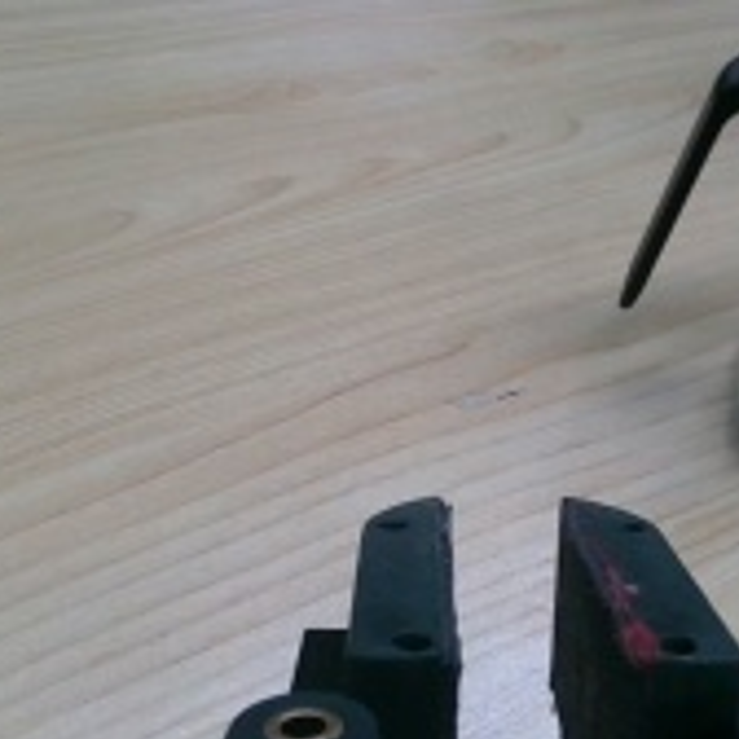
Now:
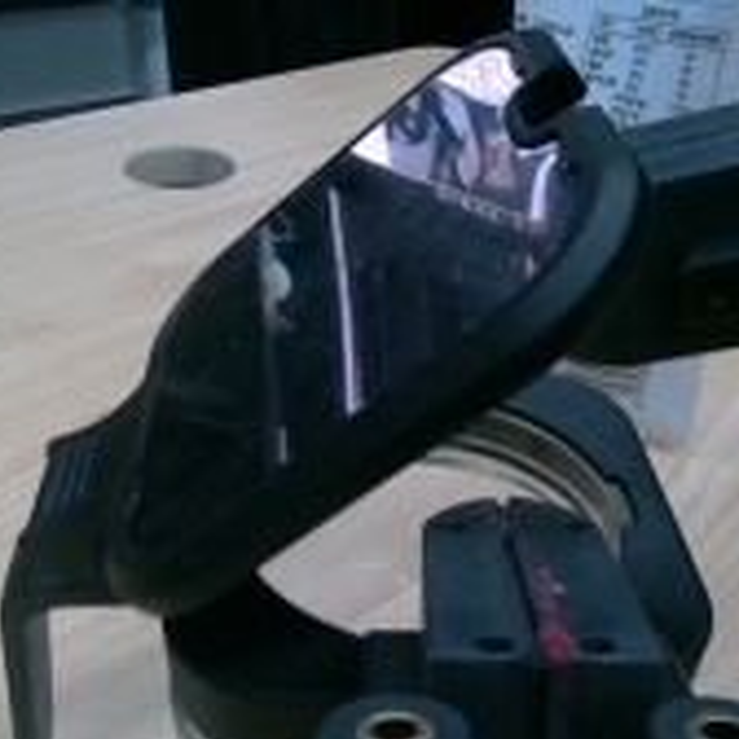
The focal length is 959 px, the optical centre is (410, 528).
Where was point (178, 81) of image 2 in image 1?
out of view
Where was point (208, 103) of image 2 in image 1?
out of view
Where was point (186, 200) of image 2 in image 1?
out of view
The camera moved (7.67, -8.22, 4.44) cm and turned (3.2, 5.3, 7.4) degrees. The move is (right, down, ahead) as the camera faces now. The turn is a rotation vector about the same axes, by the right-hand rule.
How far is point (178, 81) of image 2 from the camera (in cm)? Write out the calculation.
Match in image 1: out of view, so can't triangulate
Depth by eye ≈ 161.0 cm
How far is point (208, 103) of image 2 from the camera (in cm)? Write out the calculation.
Match in image 1: out of view, so can't triangulate
Depth by eye ≈ 49.8 cm
